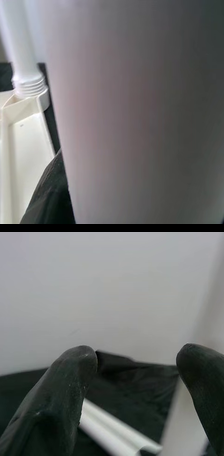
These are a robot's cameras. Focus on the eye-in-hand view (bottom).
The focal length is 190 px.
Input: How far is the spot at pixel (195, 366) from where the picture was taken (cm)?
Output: 8.1 cm
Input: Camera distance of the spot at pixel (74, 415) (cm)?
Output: 7.0 cm
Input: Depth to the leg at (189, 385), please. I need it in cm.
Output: 8.5 cm
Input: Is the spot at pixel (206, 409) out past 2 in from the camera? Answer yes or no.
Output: yes
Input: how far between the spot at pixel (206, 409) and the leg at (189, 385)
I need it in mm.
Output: 16 mm
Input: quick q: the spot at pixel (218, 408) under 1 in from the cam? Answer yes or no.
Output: no
